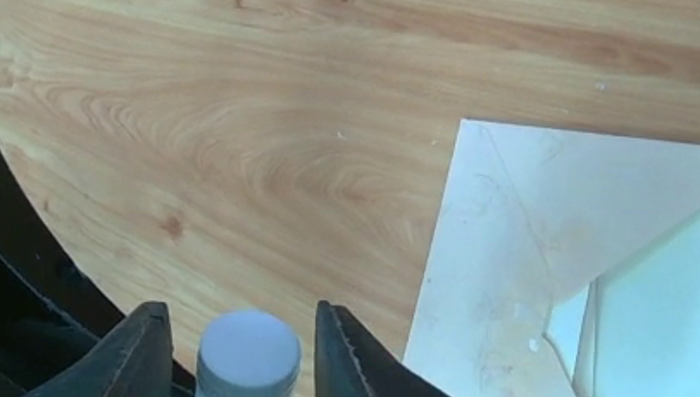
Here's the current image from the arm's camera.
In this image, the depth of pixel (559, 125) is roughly 13.3 inches.
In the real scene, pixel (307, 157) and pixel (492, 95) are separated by 4.0 inches, point to point.
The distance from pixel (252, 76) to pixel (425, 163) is 4.9 inches.
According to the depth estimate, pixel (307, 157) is 15.9 inches from the camera.
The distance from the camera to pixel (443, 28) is 14.7 inches.
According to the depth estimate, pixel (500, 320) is 13.2 inches from the camera.
